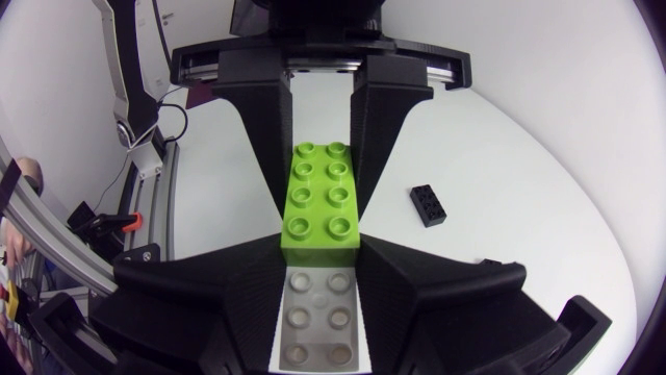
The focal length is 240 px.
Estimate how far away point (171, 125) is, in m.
0.542
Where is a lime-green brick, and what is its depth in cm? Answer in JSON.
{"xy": [319, 244], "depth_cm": 9.3}
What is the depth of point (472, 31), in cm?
53.7
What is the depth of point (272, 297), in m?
0.076
